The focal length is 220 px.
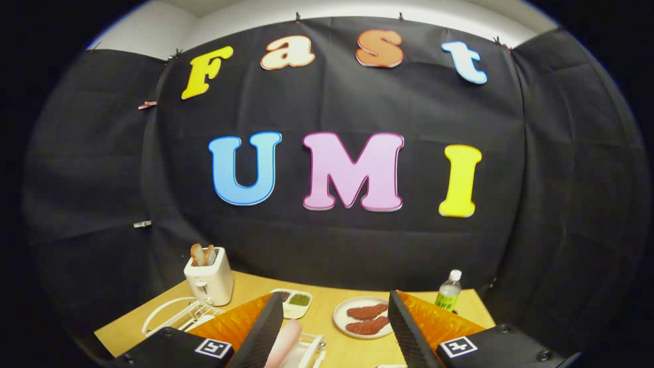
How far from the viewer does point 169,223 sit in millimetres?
859

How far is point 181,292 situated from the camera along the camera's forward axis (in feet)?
1.829

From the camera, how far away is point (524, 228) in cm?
60.3

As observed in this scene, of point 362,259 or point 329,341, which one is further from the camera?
point 362,259

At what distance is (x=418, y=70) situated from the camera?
67.0 cm

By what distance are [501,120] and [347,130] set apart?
0.640 m

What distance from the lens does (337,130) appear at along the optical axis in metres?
0.736

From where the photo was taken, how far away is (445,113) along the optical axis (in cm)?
67.3

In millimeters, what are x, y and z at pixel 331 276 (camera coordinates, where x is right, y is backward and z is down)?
(16, -774, 409)

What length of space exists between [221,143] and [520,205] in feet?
4.215

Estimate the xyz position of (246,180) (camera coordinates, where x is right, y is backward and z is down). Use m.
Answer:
(-0.310, -0.799, -0.020)

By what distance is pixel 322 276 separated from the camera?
780 mm

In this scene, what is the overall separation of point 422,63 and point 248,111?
2.334 feet

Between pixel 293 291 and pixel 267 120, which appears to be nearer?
pixel 293 291

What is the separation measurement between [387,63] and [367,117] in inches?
10.97

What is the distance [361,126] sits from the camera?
0.722 m

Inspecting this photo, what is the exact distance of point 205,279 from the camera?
0.510 meters

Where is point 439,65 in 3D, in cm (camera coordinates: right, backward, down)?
(42.5, -65.2, -55.9)

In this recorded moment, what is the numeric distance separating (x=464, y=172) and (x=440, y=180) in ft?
0.360

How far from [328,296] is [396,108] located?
0.781m

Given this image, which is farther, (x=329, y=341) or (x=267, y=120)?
(x=267, y=120)
